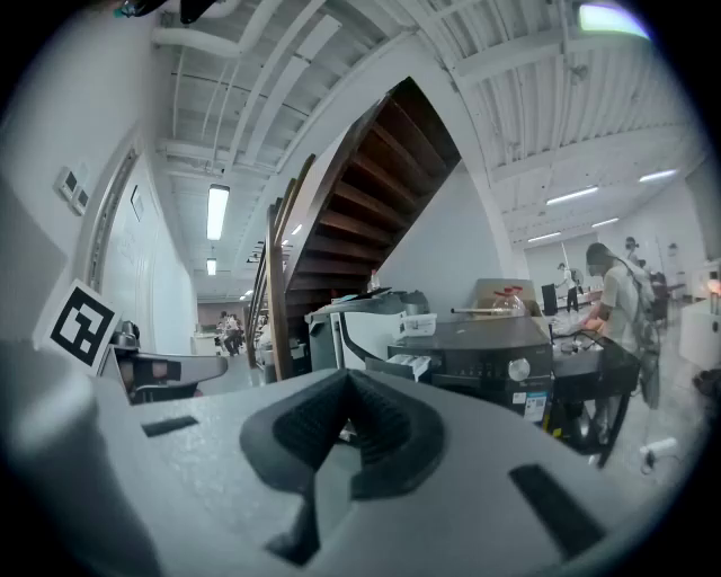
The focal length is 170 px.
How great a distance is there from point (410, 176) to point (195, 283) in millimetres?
4985

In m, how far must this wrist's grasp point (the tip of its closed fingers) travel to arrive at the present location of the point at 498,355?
0.522

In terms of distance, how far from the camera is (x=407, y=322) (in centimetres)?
78.2

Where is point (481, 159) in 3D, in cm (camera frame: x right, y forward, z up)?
(139.8, 133.0, 141.4)

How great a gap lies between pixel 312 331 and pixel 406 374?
81.5 cm

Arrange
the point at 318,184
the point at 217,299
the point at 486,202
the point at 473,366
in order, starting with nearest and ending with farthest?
the point at 473,366 < the point at 318,184 < the point at 486,202 < the point at 217,299

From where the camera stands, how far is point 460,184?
160.4cm

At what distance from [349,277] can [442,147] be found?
1.928m

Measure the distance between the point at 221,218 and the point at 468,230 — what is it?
2760 mm

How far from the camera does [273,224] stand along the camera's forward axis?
67.22 inches

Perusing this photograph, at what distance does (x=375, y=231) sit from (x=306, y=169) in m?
0.956

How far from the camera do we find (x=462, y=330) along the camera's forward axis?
68.9 cm

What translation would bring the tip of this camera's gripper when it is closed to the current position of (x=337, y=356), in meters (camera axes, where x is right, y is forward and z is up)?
(-0.097, 0.910, -0.374)

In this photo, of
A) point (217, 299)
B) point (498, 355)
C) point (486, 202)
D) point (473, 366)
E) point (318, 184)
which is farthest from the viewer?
point (217, 299)

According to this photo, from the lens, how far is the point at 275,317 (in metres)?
1.617

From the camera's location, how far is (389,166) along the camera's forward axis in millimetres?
1339

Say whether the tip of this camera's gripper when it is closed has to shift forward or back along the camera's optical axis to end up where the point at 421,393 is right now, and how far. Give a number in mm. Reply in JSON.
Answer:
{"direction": "back", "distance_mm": 35}

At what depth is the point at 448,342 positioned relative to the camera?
0.572 metres

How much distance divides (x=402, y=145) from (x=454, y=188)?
838 millimetres

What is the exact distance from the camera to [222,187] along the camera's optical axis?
1203mm

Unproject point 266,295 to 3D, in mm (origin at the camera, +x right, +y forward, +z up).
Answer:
(-1169, 2122, -99)

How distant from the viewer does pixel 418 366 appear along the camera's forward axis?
0.522 meters

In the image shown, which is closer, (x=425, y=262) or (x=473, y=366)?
(x=473, y=366)

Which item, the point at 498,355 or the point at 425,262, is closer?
the point at 498,355

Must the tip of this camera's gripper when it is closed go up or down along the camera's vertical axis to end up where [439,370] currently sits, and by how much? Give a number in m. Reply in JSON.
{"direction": "down", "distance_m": 0.225}

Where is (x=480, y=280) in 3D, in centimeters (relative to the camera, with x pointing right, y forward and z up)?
(132.6, 153.9, 8.8)

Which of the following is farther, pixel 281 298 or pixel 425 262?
pixel 425 262
